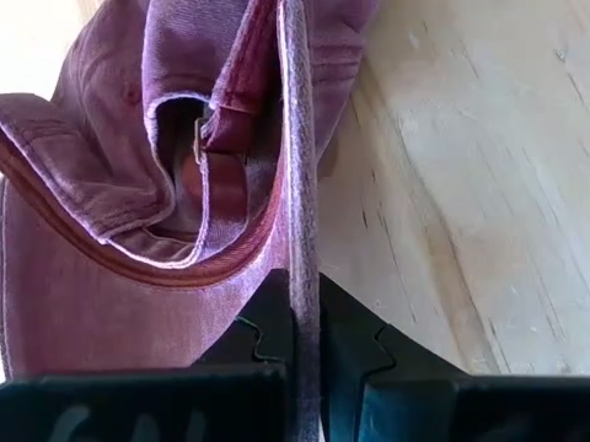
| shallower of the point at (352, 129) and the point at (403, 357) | the point at (403, 357) |
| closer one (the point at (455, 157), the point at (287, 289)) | the point at (287, 289) |
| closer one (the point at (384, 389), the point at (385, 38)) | the point at (384, 389) |
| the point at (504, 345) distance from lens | 12.8 centimetres |
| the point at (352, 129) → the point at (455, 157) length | 3.8 centimetres |
